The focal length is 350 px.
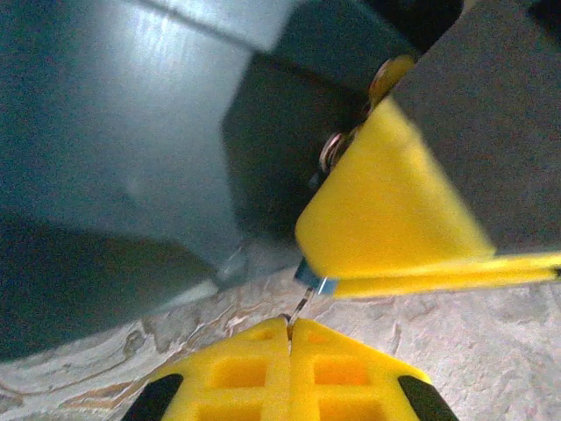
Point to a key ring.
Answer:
(333, 149)

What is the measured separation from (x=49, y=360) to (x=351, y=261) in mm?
107

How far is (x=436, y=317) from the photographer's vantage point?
26.0 centimetres

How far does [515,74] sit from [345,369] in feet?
0.215

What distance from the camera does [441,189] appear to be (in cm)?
6.2

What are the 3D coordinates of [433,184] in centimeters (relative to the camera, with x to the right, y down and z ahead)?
(2.7, -0.5, 6.3)

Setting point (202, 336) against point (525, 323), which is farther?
point (525, 323)

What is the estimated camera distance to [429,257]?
63mm

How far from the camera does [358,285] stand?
92mm

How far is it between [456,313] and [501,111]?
26.2 cm

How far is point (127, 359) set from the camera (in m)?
0.126

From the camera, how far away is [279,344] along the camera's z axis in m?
0.076

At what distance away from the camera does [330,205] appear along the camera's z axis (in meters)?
0.076

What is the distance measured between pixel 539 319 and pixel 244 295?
1.221ft

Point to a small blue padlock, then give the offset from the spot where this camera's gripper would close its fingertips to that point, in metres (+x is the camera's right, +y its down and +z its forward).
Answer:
(312,275), offset (0.006, -0.019, -0.008)

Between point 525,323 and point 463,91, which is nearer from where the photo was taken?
point 463,91

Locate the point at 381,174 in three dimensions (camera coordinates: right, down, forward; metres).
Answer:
(0.019, -0.007, 0.068)

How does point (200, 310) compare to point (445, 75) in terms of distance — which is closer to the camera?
point (445, 75)

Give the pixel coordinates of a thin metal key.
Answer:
(302, 305)

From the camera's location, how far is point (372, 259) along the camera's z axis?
2.79 inches
